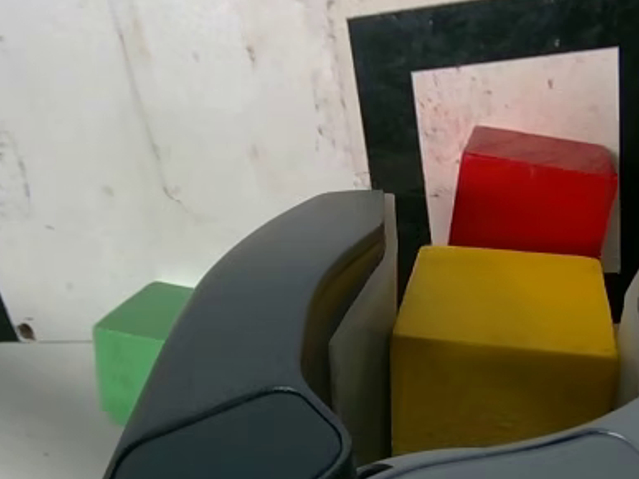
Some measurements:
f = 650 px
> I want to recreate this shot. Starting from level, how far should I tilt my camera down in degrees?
63°
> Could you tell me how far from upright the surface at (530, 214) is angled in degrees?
85°
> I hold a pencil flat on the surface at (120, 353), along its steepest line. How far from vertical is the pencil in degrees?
86°
